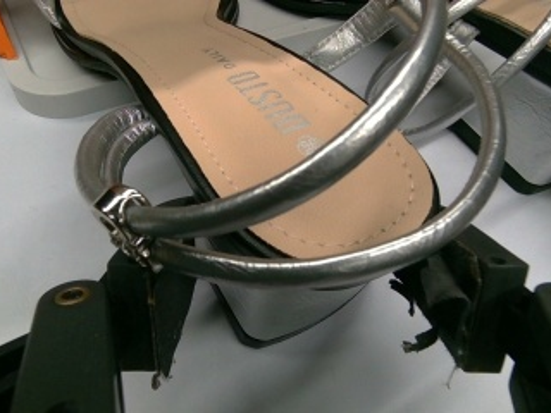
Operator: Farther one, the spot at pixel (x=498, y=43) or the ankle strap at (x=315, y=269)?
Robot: I'd go with the spot at pixel (x=498, y=43).
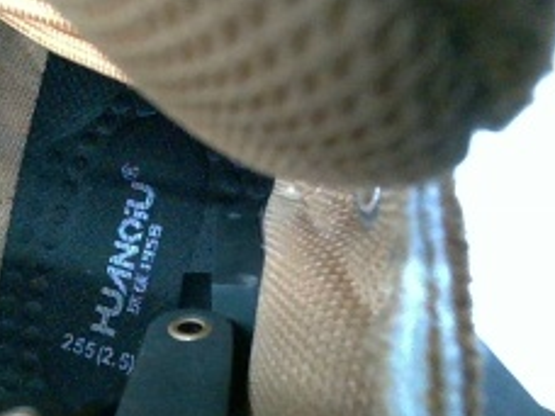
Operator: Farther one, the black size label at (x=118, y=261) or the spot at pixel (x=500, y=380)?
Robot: I'd go with the black size label at (x=118, y=261).
